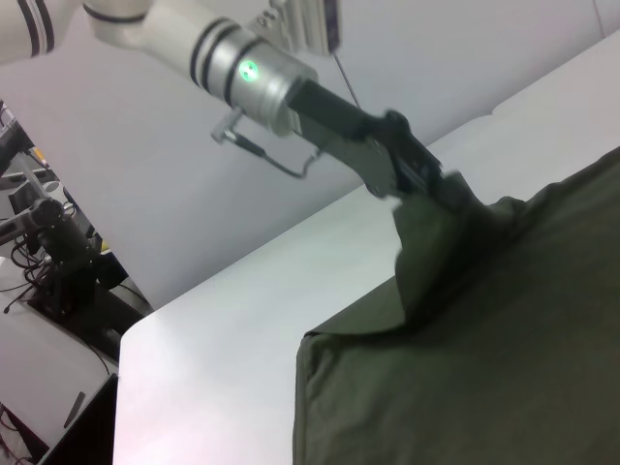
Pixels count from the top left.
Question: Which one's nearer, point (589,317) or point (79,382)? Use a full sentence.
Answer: Of point (589,317) and point (79,382), the camera is closer to point (589,317).

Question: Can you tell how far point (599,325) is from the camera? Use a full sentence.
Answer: The distance from the camera to point (599,325) comes out to 38.2 centimetres.

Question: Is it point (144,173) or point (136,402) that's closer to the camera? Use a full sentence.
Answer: Of the two, point (144,173) and point (136,402), the one nearest the camera is point (136,402).

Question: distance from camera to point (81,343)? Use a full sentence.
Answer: The photo places point (81,343) at a depth of 185.7 centimetres.

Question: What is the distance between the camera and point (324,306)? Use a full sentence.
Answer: The range from the camera to point (324,306) is 58.5 centimetres.

